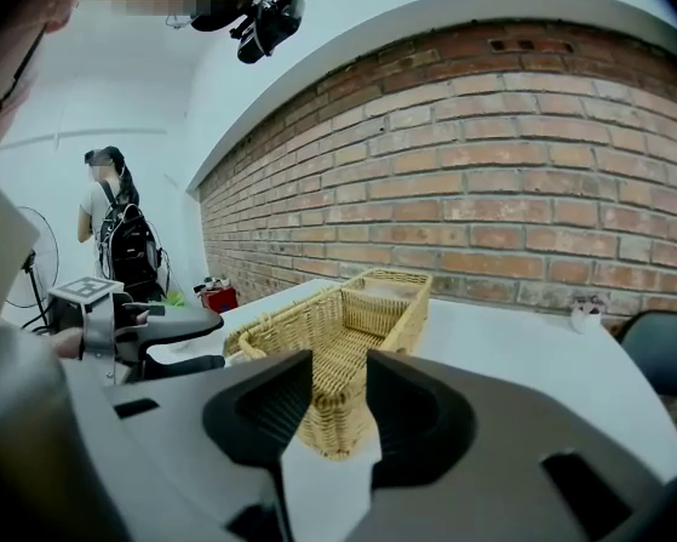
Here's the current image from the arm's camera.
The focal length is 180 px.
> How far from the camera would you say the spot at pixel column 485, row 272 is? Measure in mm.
About 331mm
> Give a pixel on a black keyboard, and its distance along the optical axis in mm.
Can't see any black keyboard
